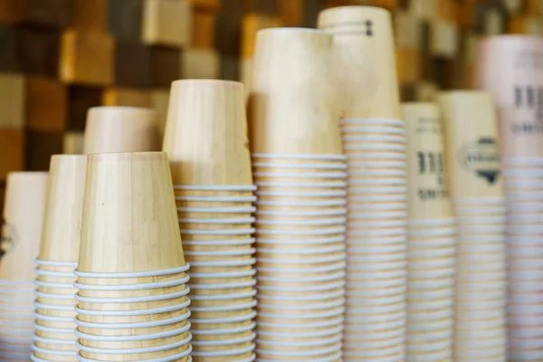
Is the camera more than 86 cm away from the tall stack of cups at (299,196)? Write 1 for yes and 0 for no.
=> 1
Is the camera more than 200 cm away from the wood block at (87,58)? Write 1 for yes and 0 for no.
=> 0
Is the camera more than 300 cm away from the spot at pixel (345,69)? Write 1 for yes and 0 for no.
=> 0
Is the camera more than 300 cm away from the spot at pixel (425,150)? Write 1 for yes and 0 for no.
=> 0
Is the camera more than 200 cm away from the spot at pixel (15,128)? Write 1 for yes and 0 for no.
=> 0
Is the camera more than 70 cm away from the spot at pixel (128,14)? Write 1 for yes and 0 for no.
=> 1
